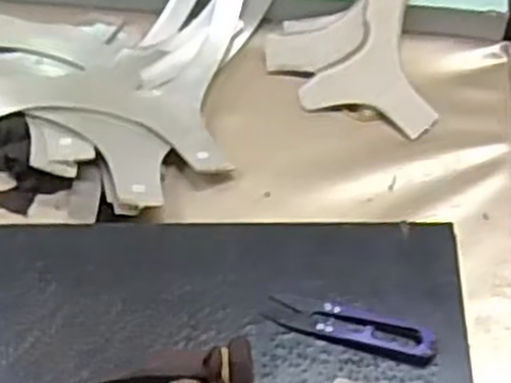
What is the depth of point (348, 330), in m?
0.46
